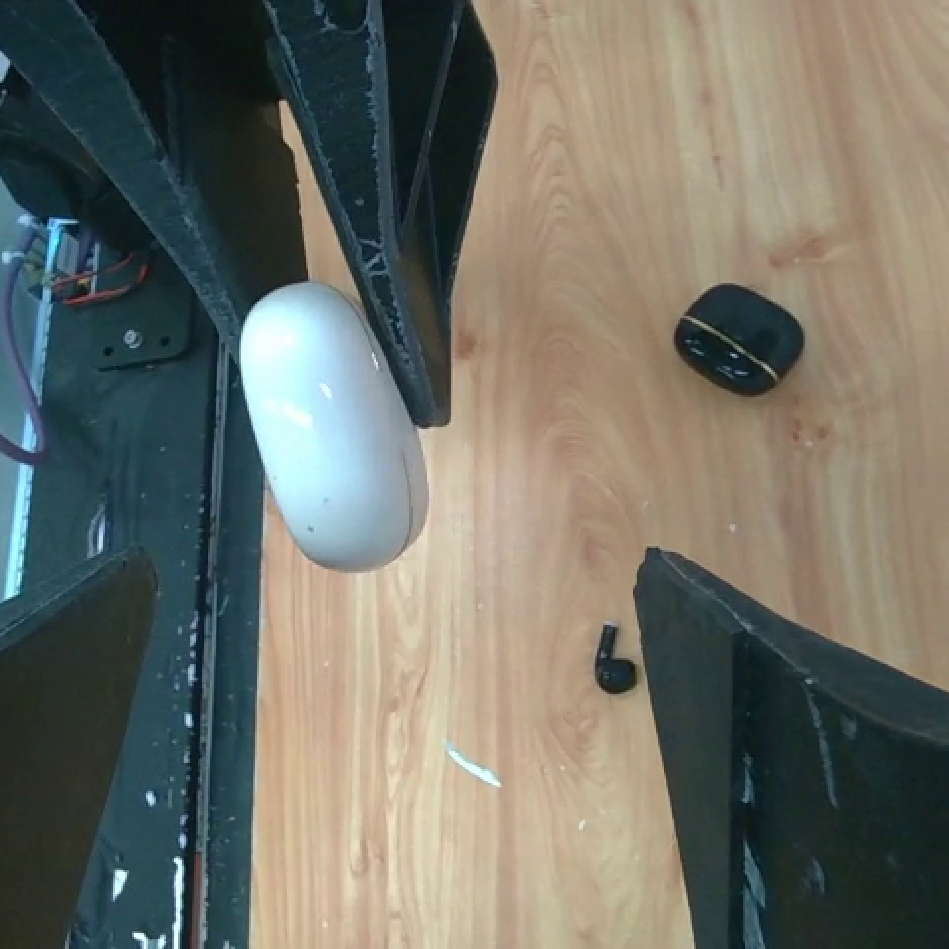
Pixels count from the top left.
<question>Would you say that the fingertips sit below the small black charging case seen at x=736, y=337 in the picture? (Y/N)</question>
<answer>Y</answer>
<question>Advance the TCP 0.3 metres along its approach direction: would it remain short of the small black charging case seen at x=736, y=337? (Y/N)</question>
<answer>N</answer>
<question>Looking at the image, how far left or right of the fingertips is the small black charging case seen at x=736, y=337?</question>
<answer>right 0.148 metres</answer>
